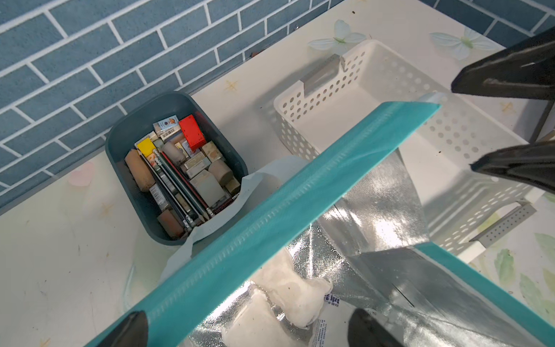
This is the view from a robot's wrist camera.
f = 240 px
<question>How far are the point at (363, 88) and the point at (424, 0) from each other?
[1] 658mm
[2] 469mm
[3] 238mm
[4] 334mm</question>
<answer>4</answer>
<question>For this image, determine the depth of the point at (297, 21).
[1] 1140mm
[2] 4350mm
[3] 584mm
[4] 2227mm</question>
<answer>3</answer>
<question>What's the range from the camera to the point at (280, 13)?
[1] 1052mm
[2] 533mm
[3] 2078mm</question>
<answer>2</answer>
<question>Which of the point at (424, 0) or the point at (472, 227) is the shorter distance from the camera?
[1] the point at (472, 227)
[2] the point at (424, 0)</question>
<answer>1</answer>
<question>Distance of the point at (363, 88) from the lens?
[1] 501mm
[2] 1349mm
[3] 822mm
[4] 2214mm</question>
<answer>1</answer>
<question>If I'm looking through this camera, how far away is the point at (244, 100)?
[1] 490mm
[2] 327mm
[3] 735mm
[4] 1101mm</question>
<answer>1</answer>
